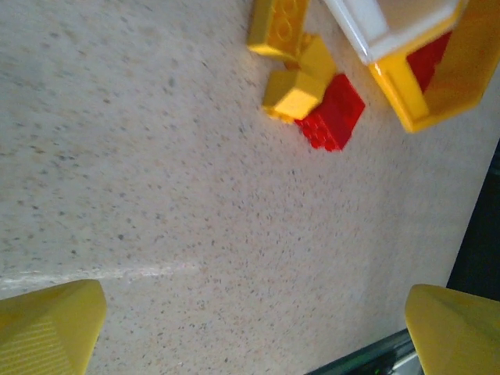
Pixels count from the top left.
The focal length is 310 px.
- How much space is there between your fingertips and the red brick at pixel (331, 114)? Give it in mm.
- 189 millimetres
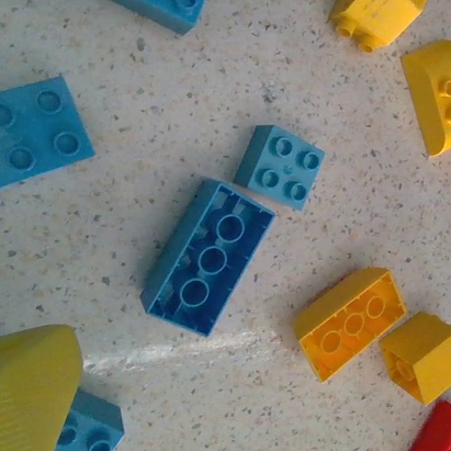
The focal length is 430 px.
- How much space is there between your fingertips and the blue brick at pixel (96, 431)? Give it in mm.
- 134 millimetres
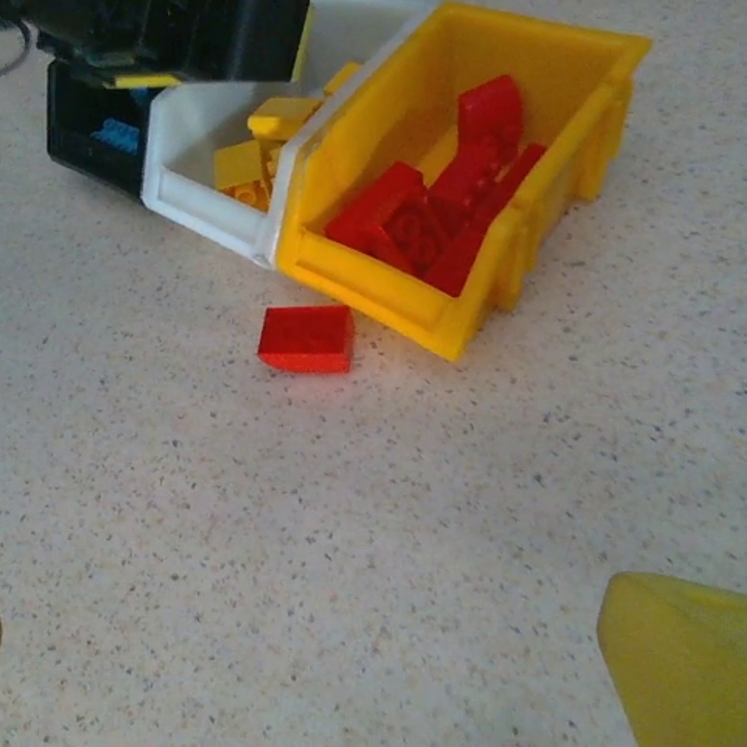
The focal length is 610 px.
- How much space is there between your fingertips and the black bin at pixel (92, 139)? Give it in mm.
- 426 millimetres
